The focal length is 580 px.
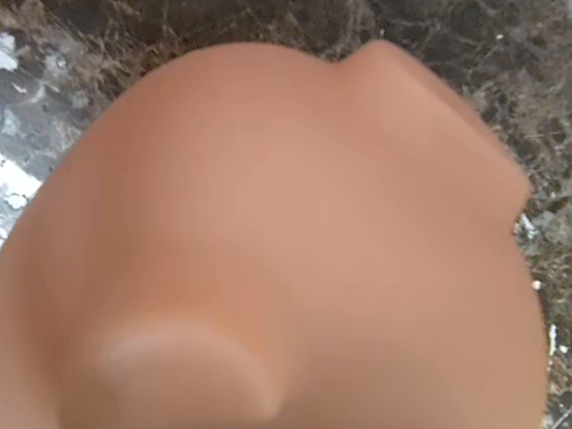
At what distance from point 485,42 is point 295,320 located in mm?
133

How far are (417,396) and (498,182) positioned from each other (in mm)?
37

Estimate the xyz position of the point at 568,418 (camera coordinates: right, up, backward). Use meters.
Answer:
(0.097, -0.066, -0.223)

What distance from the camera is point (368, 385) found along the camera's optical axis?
0.08 metres

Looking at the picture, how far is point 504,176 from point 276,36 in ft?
0.28

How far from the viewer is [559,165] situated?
19.5cm

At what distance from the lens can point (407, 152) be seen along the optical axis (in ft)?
0.31

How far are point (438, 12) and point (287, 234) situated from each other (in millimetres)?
119

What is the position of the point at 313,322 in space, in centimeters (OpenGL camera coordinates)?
(0.3, -1.3, -7.6)

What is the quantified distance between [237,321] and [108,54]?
0.11m

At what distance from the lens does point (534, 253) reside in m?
0.20

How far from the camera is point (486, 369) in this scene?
9.0cm

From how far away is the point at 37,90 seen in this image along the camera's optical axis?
0.506 ft

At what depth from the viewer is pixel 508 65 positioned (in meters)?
0.18

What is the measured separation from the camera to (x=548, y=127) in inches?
7.51

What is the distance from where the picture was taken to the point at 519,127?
0.619ft

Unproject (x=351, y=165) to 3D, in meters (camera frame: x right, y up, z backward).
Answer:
(0.009, 0.007, -0.087)
